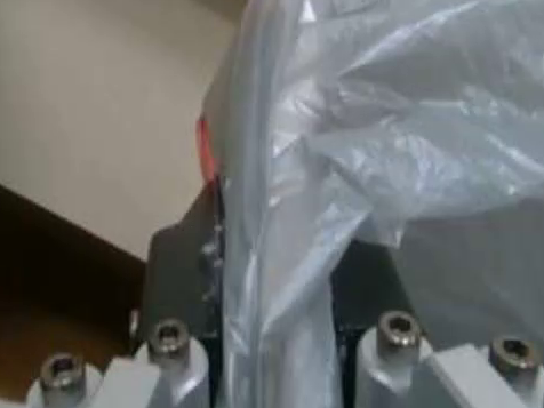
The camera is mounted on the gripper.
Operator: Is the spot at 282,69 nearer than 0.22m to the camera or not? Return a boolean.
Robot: True
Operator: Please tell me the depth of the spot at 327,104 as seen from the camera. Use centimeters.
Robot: The range from the camera to the spot at 327,104 is 13cm.
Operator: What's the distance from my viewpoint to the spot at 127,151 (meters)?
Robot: In this image, the depth of the spot at 127,151 is roughly 0.34m.
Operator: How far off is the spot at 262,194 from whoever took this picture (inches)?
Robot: The distance between the lens and the spot at 262,194 is 5in.
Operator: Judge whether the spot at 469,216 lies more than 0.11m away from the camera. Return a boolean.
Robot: True
